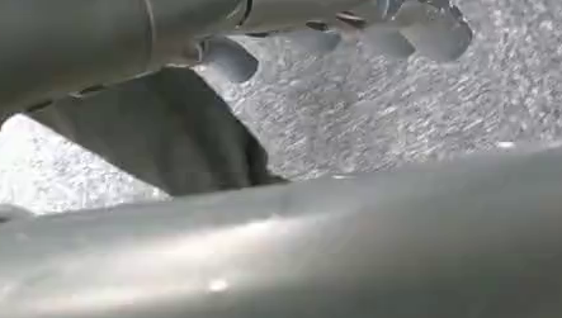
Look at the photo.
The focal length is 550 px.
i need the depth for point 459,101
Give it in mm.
317

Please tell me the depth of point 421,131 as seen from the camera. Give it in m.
0.324

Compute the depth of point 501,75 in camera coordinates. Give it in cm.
30.9

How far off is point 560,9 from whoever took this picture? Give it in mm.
302

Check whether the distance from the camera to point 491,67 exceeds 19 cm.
Yes

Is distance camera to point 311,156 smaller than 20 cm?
No

